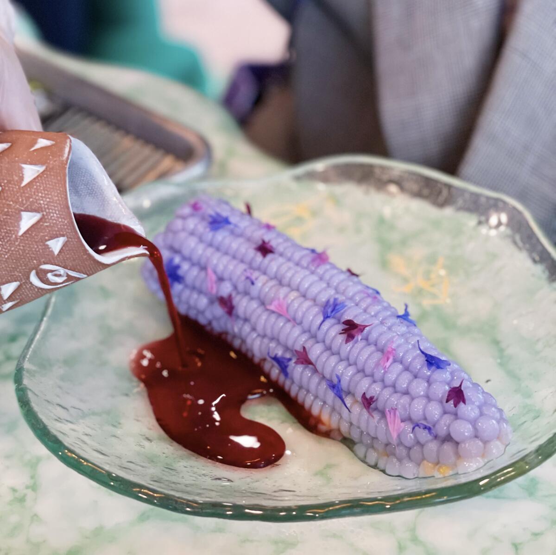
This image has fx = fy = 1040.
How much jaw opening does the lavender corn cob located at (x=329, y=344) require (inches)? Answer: about 1.9 in
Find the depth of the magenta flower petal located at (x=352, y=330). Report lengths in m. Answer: about 0.370 m
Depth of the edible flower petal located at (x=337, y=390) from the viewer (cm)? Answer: about 36.8 cm
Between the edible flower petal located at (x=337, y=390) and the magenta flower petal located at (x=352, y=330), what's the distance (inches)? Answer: about 0.9 in
